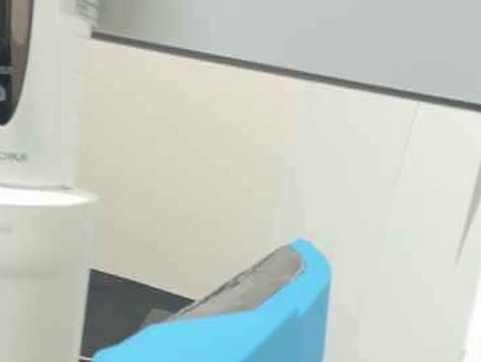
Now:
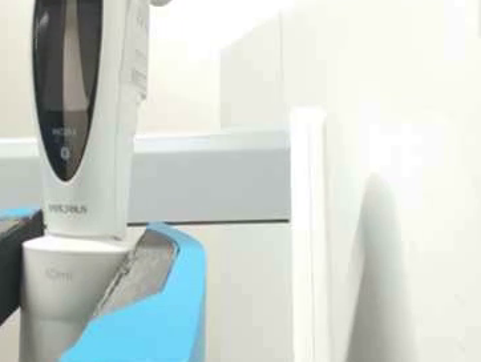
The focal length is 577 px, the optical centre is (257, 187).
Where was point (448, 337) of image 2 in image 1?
out of view
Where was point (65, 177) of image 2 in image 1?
moved
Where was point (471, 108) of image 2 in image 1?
out of view
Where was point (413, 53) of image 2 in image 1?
out of view
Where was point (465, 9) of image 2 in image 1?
out of view
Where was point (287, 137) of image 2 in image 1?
out of view
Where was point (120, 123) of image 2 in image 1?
moved
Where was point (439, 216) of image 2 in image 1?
out of view
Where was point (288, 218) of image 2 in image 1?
out of view
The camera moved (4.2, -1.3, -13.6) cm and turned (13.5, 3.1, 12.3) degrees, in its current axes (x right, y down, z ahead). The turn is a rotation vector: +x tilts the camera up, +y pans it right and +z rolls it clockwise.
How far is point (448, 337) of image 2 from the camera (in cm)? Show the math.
In image 1: out of view, so can't triangulate
Depth by eye ≈ 28.2 cm
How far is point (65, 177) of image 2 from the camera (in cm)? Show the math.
In image 1: it moved, so can't triangulate
Depth by eye ≈ 12.3 cm
